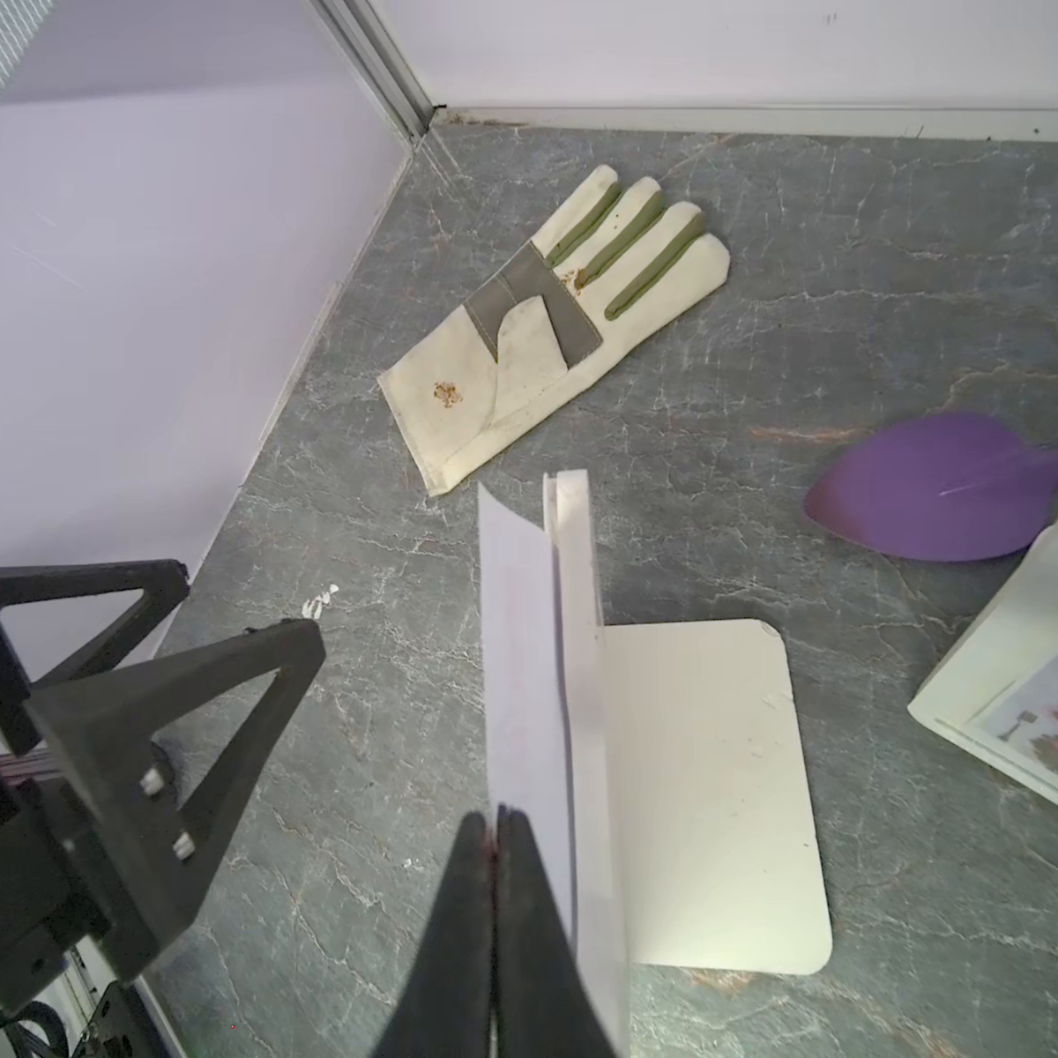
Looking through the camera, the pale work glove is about 0.41 metres away.
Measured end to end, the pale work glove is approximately 0.25 metres.
